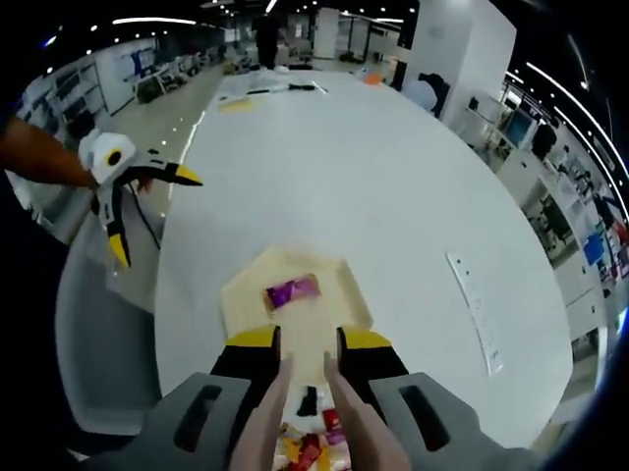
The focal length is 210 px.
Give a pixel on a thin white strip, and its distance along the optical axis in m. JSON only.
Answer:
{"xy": [477, 309], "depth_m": 0.308}

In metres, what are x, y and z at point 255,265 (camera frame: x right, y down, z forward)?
(-0.086, 0.044, 0.310)

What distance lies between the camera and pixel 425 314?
1.010 ft

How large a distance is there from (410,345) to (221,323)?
0.993 feet

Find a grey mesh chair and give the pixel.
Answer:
(98,334)

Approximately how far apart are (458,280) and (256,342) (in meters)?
0.424

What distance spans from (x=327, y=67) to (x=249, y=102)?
4.884 m

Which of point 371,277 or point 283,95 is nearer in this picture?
point 371,277

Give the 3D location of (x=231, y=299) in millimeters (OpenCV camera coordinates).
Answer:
(-119, 94, 286)

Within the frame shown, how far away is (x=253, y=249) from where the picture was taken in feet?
1.181

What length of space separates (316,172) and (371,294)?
0.313 m

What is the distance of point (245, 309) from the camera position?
294 millimetres

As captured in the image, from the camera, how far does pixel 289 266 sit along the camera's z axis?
13.24 inches

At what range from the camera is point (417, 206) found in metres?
0.452

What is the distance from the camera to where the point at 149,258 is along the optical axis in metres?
0.323

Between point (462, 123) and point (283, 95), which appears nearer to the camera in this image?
point (283, 95)

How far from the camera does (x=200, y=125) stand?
2.094 feet

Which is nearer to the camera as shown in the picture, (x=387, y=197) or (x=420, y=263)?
(x=420, y=263)

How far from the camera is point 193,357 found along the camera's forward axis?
244mm

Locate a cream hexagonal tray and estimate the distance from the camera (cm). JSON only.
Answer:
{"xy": [246, 289], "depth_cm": 30.4}
